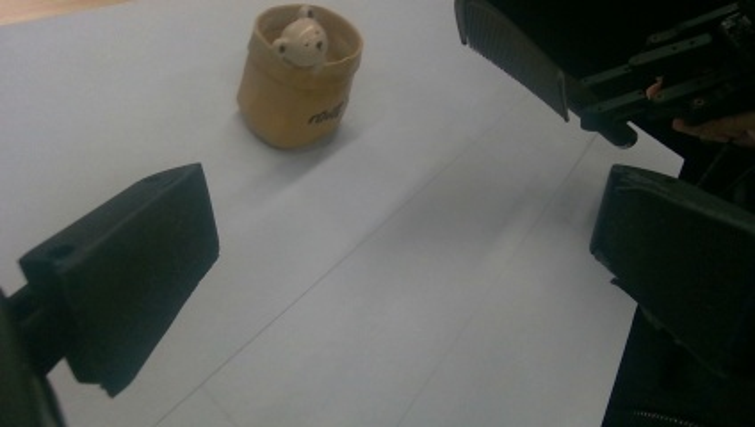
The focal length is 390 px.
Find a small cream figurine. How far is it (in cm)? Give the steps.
Location: (300, 45)
Endpoints: (287, 25), (325, 56)
Apparent span = sqrt((325 - 287)^2 + (56 - 25)^2) = 49 px
True span: about 2.8 cm
Depth = focal length * true span / apparent span = 390 * 2.8 / 49 = 22.3 cm
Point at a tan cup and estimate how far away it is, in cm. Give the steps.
Location: (292, 98)
Endpoints: (246, 64), (350, 90)
Apparent span = sqrt((350 - 246)^2 + (90 - 64)^2) = 107 px
True span: about 7.4 cm
Depth = focal length * true span / apparent span = 390 * 7.4 / 107 = 27.0 cm
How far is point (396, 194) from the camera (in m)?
0.312
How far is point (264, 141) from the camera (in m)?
0.300
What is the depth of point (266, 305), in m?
0.232
